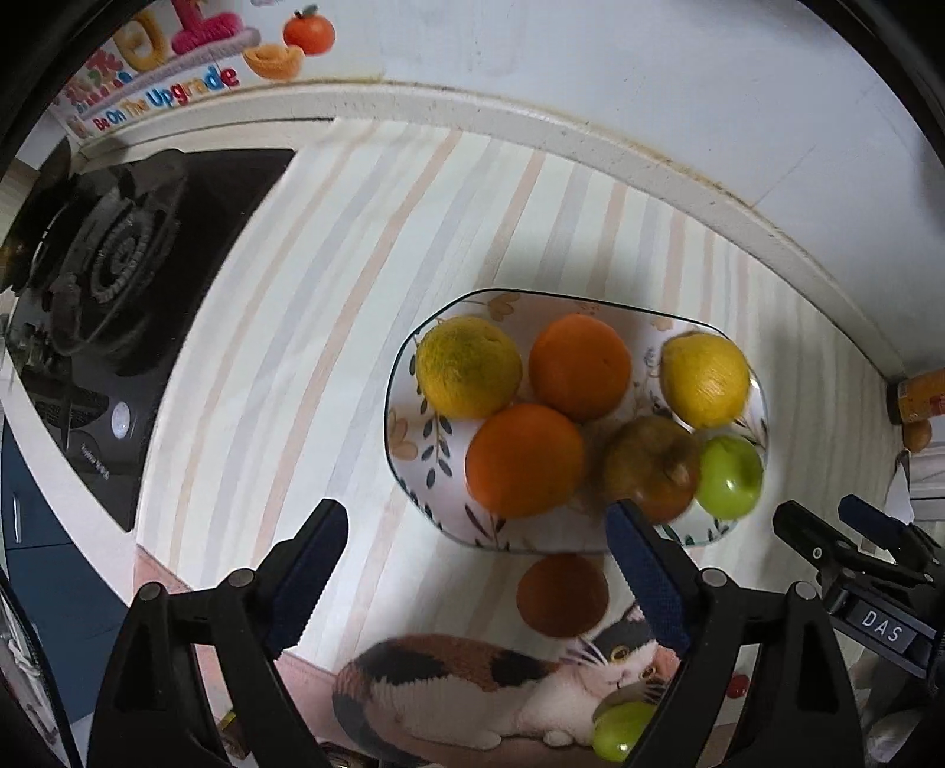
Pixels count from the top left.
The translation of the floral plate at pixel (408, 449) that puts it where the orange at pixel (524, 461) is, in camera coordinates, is 6.2 cm right, 0.0 cm down and 4.0 cm back.
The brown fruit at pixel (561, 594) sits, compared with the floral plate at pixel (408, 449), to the right in the photo.
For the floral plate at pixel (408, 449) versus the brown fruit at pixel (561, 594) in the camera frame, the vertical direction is up.
